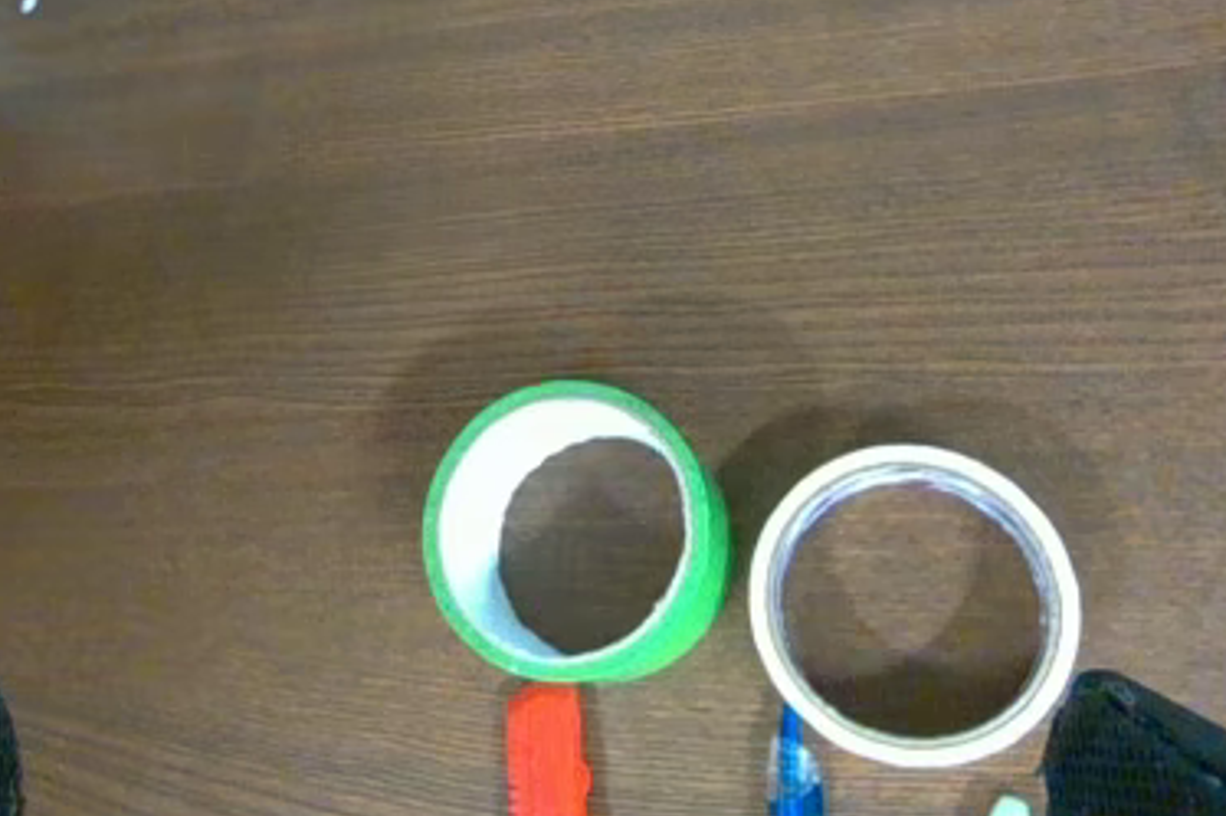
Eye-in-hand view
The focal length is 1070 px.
### Reading this image like a line of Arabic text, which would you reach first, the green tape roll @ column 558, row 414 or the white tape roll @ column 873, row 466? Format: JSON
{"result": "the white tape roll"}

### The white tape roll @ column 873, row 466 would linger in the frame longest under a pan in which direction, left or right? Format: JSON
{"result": "right"}

